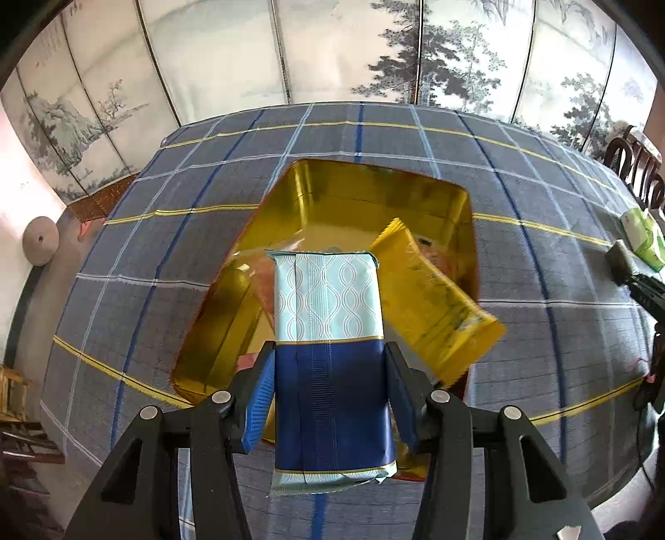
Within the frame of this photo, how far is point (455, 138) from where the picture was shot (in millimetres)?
344

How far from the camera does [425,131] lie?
14.00 inches

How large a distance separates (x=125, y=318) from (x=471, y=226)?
352 mm

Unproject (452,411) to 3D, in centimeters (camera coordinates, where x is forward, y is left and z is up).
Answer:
(6.5, -3.7, -4.0)

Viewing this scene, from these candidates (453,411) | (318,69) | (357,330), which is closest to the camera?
(453,411)

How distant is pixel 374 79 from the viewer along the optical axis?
2.330 feet

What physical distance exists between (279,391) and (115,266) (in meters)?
0.318

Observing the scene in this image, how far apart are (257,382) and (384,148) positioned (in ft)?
1.143

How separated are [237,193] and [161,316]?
174 mm

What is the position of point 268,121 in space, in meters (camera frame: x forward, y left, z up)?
(0.409, 0.121, 0.308)

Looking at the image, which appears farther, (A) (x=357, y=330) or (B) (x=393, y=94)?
(B) (x=393, y=94)

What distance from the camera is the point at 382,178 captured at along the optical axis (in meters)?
0.229

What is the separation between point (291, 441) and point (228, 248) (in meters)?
0.209

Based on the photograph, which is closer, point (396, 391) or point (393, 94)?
point (396, 391)

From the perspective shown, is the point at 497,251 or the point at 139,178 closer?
the point at 497,251

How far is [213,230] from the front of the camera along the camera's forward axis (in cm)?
26.4

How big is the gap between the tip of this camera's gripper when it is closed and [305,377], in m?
0.032

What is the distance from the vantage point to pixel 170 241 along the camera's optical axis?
10.33 inches

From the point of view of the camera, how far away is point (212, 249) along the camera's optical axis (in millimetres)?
249

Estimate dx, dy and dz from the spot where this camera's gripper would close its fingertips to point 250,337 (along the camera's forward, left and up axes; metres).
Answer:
(0.066, 0.065, -0.010)

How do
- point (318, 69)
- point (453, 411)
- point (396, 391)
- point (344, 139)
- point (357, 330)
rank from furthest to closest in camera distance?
point (318, 69) > point (344, 139) > point (357, 330) > point (396, 391) > point (453, 411)

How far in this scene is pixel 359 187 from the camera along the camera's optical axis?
0.249 metres

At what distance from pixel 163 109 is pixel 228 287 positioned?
1134mm

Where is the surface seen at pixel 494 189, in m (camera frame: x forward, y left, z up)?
(0.274, -0.217, 0.123)

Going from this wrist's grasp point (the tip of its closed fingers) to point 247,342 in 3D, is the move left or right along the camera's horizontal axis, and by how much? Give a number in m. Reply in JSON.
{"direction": "left", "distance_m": 0.067}

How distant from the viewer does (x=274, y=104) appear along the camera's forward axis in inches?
32.66

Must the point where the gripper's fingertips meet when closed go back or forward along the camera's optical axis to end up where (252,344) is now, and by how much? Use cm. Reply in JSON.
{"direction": "forward", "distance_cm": 6.3}
